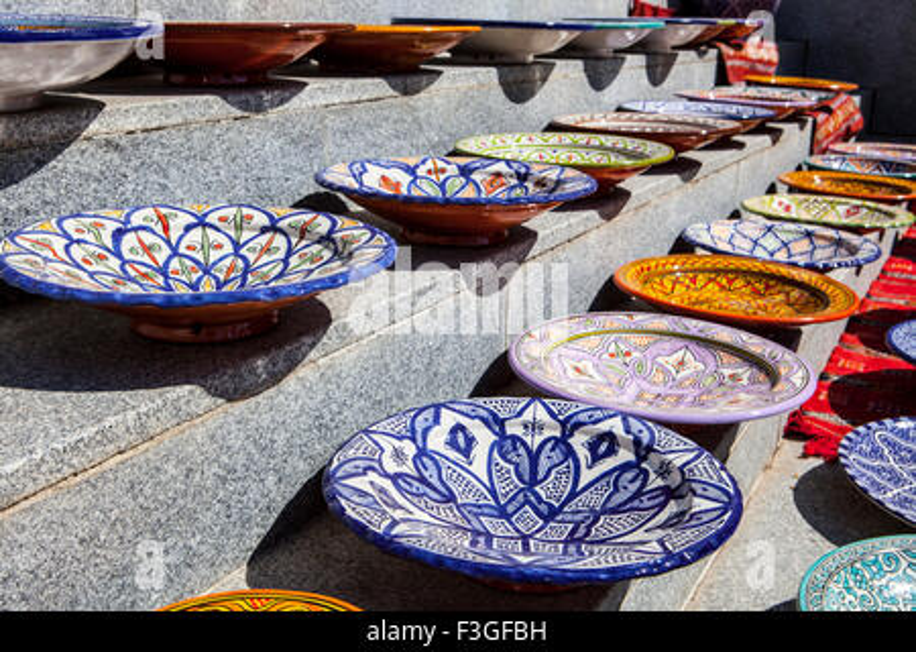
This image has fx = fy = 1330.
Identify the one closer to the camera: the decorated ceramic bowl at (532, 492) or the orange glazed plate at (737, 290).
The decorated ceramic bowl.
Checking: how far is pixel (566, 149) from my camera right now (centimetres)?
168.2 cm.
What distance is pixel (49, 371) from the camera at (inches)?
39.2 in.
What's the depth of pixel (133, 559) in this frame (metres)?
0.965 m.
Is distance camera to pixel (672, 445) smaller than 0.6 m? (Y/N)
N.
